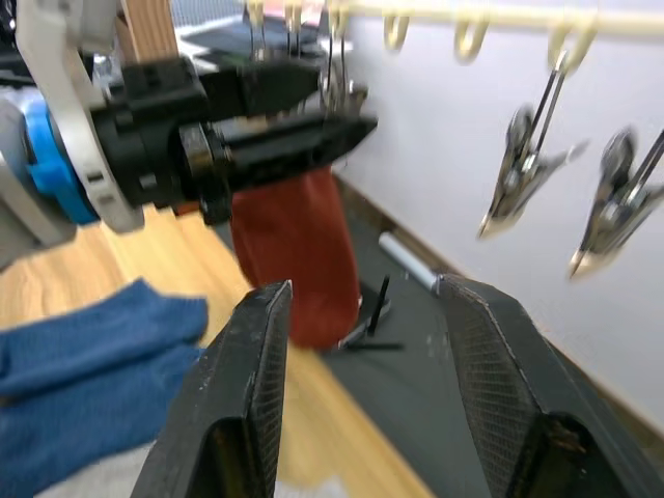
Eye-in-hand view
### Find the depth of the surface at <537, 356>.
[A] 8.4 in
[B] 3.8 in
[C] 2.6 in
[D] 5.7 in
C

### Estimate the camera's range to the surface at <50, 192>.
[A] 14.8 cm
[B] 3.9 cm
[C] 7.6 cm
A

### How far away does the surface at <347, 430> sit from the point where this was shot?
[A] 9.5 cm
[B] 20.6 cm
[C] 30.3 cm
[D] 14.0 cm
C

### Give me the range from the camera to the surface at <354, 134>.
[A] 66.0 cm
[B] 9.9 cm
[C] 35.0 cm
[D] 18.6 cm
D

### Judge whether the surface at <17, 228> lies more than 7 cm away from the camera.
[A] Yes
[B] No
A

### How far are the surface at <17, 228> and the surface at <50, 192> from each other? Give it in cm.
2.0 cm

